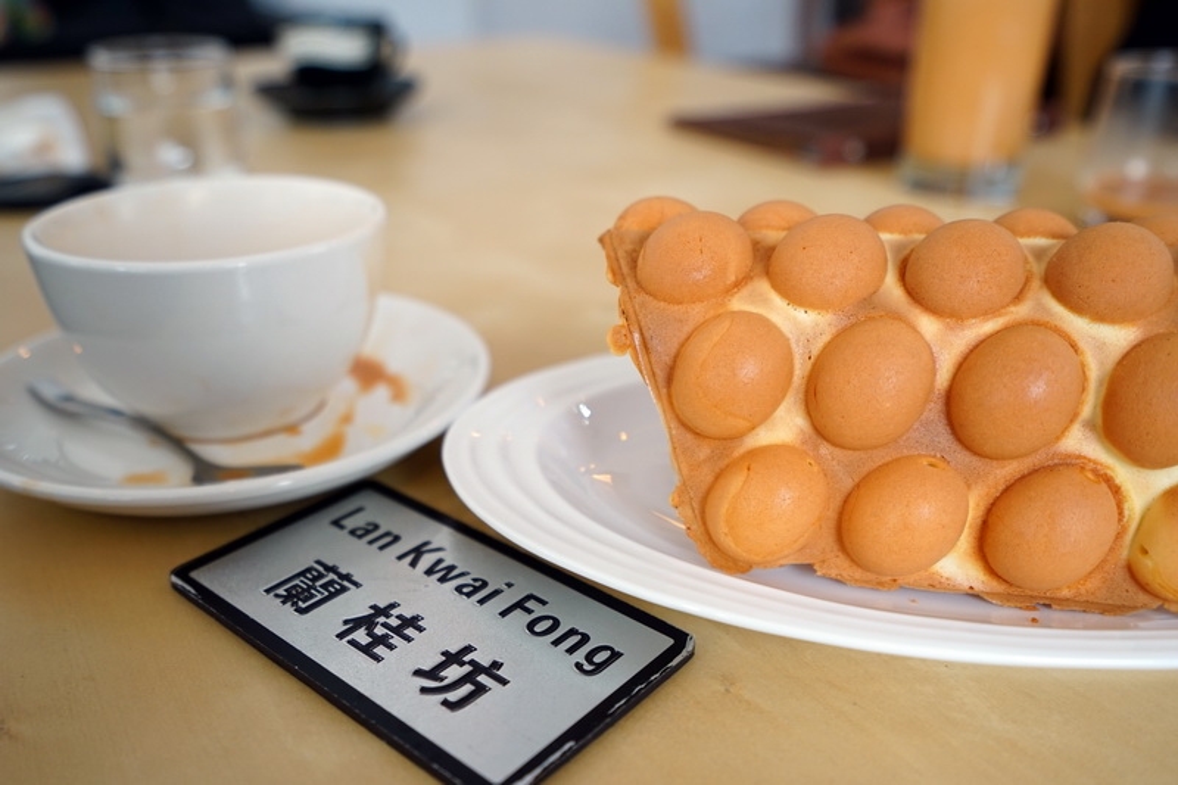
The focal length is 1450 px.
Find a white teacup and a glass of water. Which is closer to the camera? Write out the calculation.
White teacup: at (214, 293), depth: about 38.9 cm
Glass of water: at (165, 106), depth: about 72.8 cm
Compare the depths: 38.9 < 72.8
Answer: white teacup
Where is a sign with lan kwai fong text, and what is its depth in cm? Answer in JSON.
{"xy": [438, 634], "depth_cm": 34.1}
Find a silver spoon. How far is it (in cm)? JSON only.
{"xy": [122, 417], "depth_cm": 42.9}
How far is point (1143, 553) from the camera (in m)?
0.334
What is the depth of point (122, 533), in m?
0.387
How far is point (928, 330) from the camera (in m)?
0.337
